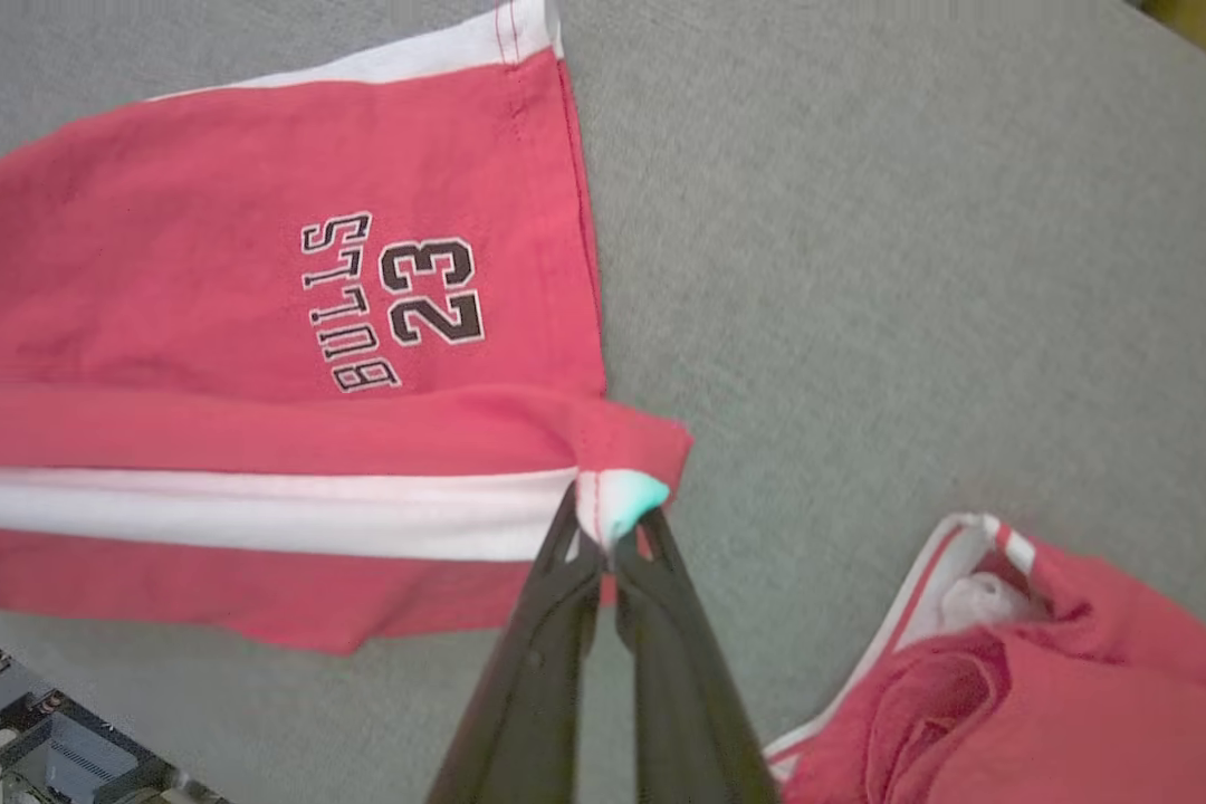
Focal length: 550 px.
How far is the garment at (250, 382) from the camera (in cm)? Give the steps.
True span: about 21.3 cm
Opposite edges: (173, 97), (323, 649)
Span in pixels = sqrt((323 - 173)^2 + (649 - 97)^2) = 572 px
Depth = focal length * true span / span in pixels = 550 * 21.3 / 572 = 20.5 cm
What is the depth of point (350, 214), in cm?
19.7
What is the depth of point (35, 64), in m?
0.213
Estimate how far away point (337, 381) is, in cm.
20.1
